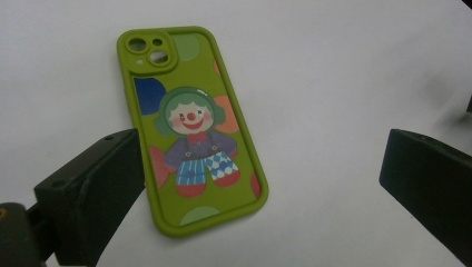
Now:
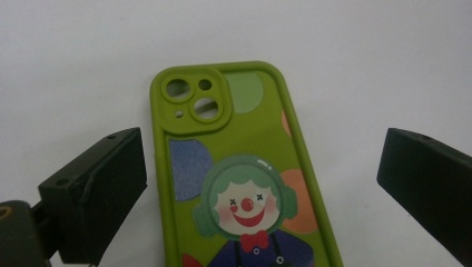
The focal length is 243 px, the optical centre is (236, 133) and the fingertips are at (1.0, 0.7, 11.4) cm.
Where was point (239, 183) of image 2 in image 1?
[185, 104]
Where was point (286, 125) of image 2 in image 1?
[217, 68]
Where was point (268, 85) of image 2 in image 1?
[203, 42]
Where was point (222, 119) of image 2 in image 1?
[171, 64]
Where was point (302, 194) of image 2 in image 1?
[228, 110]
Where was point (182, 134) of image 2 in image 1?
[143, 73]
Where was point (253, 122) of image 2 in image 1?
[193, 67]
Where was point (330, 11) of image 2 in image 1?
out of view
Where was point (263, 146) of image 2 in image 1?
[201, 81]
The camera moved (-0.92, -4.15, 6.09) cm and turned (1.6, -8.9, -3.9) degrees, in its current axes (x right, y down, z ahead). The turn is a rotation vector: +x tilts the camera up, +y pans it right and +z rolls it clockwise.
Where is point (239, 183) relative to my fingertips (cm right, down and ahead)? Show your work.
In image 1: (185, 104)
Lens distortion: small
Without the rotation = (185, 104) rotated by (-1.6, 8.9, 3.9) degrees = (225, 109)
Parallax in y = 109 - 183 = -74 px
Pixels from centre = 109 - 133 = -24 px
Depth = (focal length * move down - pixels from centre * move ahead) / parallax = (243 * (-4.15) - (-24) * 6.09) / (-74) = (-1008.45 - (-146.16)) / (-74) = -862.29 / (-74) = 11.7 cm
Right of the camera = (x - centre x) * depth / focal length = (239 - 236) * 11.7 / 243 = 0.1 cm
Down from the camera = (y - centre y) * depth / focal length = (183 - 133) * 11.7 / 243 = 2.4 cm
From the fingertips = (right, down, depth) - fingertips = (0.1, 2.4, 11.7) - (1.0, 0.7, 11.4) = (-0.9, 1.7, 0.3) cm
Would the fingertips close on that exact spot? maybe
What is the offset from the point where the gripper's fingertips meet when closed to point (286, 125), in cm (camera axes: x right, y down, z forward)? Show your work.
In image 1: (217, 68)
Lens distortion: small
Without the rotation = (217, 68) rotated by (-1.6, 8.9, 3.9) degrees = (259, 75)
Parallax in y = 75 - 125 = -50 px
Pixels from centre = 75 - 133 = -58 px
Depth = (focal length * move down - pixels from centre * move ahead) / parallax = (243 * (-4.15) - (-58) * 6.09) / (-50) = (-1008.45 - (-353.22)) / (-50) = -655.23 / (-50) = 13.1 cm
Right of the camera = (x - centre x) * depth / focal length = (286 - 236) * 13.1 / 243 = 2.7 cm
Down from the camera = (y - centre y) * depth / focal length = (125 - 133) * 13.1 / 243 = -0.4 cm
From the fingertips = (right, down, depth) - fingertips = (2.7, -0.4, 13.1) - (1.0, 0.7, 11.4) = (1.7, -1.1, 1.7) cm
Would the fingertips close on that exact spot? no
